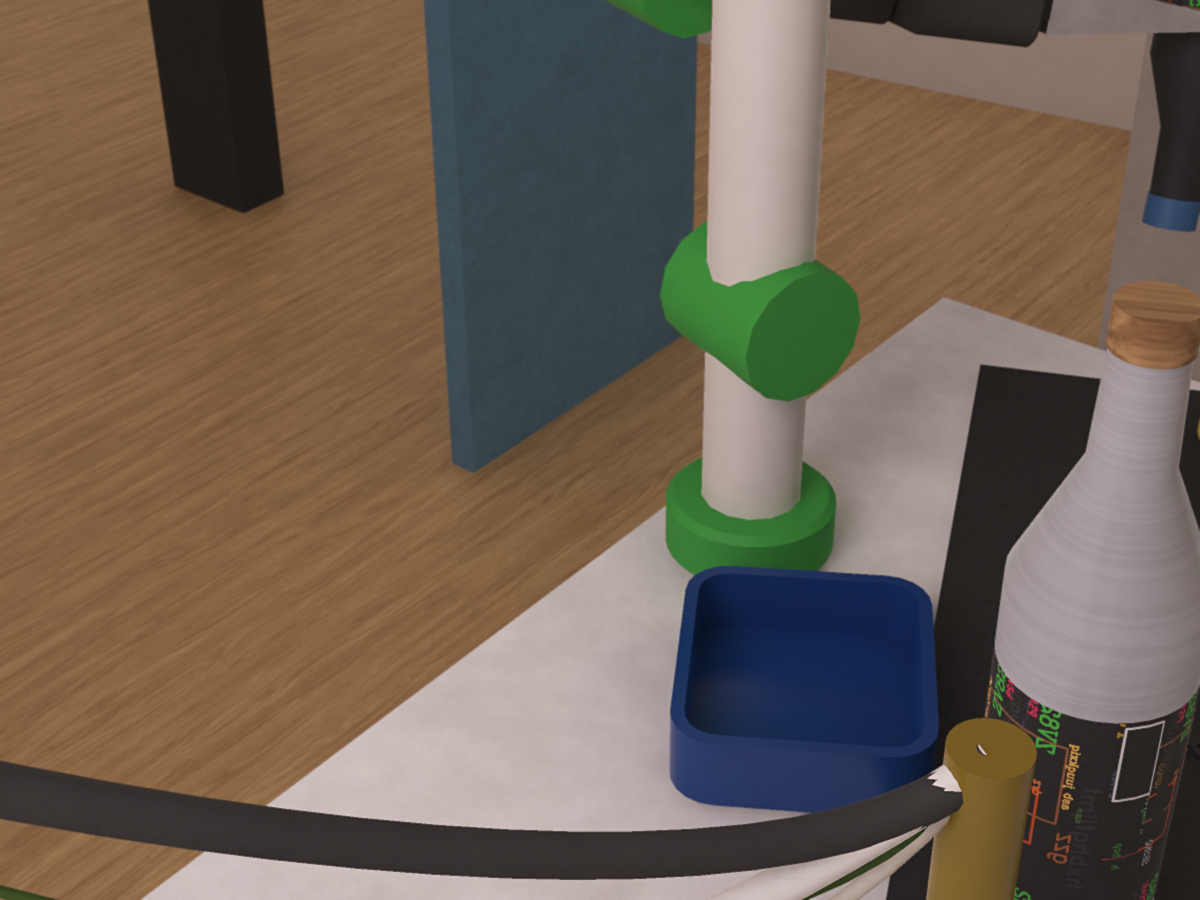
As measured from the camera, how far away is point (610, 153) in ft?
8.984

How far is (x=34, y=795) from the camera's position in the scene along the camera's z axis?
0.439 m

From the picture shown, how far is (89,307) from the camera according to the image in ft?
10.432

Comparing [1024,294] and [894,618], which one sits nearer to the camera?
[894,618]

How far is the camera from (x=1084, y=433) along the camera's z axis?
1.111 meters

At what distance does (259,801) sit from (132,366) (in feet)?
3.476

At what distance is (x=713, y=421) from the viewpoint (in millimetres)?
965

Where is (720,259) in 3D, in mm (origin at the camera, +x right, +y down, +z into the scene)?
(59, -93, 913)

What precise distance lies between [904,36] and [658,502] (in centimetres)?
165.3

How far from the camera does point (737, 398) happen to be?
0.947 meters

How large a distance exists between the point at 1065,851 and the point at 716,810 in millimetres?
190

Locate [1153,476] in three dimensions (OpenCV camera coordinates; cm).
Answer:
(19.0, 0.9, 64.2)

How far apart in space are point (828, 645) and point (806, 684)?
3.3cm

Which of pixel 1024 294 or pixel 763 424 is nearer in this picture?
pixel 763 424

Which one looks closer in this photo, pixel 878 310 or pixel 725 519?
pixel 725 519

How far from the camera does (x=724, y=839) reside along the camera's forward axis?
0.531 meters

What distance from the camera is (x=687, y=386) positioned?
2.947 meters

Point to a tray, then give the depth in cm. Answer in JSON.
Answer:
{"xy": [801, 688], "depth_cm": 91.5}
